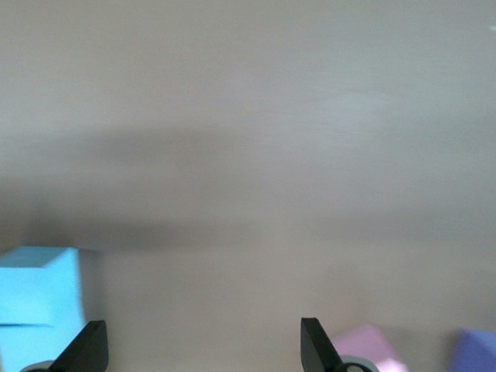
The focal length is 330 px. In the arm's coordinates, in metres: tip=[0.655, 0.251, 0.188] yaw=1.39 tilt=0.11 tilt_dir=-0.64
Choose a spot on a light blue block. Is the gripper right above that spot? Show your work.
Light blue block: pixel (32, 282)
Going straight down, the gripper lands at: (222, 222)
Error right in the image ≈ -0.179 m
Error up in the image ≈ -0.043 m
Image right, in the arm's axes = (cos(yaw), sin(yaw)) = (cos(1.39), sin(1.39)) = (0.180, 0.984)
Image up, in the arm's axes = (-sin(yaw), cos(yaw)) = (-0.984, 0.180)
Move = error right · image right + error up · image up = -0.179 · (0.180, 0.984) + (-0.043) · (-0.984, 0.180) = (0.010, -0.184) m
Goal = tip + move = (0.655, 0.251) + (0.010, -0.184) = (0.665, 0.067) m
Distance to move = √(0.010² + (-0.184)²) = 0.184 m
Lined up (within 0.02 m)? 0.184 ≥ 0.02, so no
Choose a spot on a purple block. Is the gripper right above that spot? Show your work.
Purple block: pixel (366, 343)
Going straight down, the gripper lands at: (222, 222)
Error right in the image ≈ 0.153 m
Error up in the image ≈ -0.127 m
Image right, in the arm's axes = (cos(yaw), sin(yaw)) = (cos(1.39), sin(1.39)) = (0.180, 0.984)
Image up, in the arm's axes = (-sin(yaw), cos(yaw)) = (-0.984, 0.180)
Move = error right · image right + error up · image up = 0.153 · (0.180, 0.984) + (-0.127) · (-0.984, 0.180) = (0.153, 0.128) m
Goal = tip + move = (0.655, 0.251) + (0.153, 0.128) = (0.808, 0.379) m
Distance to move = √(0.153² + 0.128²) = 0.199 m
Lined up (within 0.02 m)? 0.199 ≥ 0.02, so no
